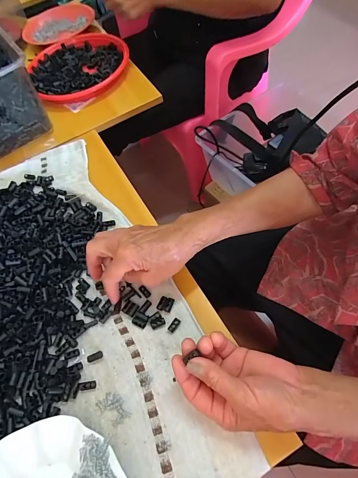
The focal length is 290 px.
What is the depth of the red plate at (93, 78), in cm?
68.0
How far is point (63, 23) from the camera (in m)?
0.808
